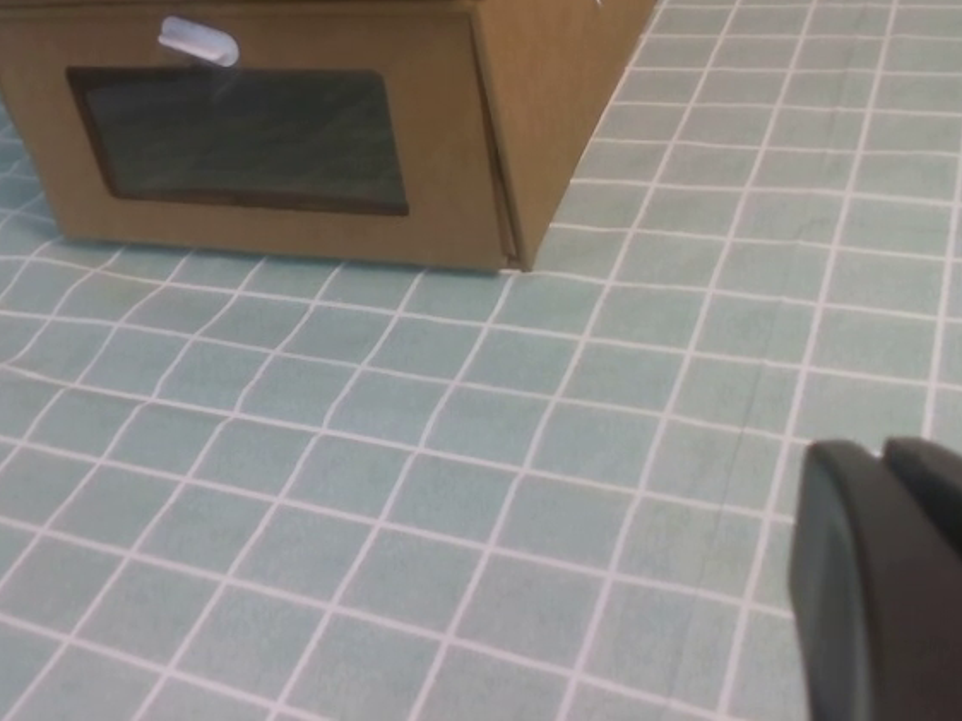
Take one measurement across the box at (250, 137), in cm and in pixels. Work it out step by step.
True size: about 35.1 cm
Opposite edges: (42, 177), (622, 67)
Size in the image = sqrt((622 - 42)^2 + (177 - 67)^2) = 590 px
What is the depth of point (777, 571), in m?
0.368
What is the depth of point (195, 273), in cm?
58.4
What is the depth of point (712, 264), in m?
0.504
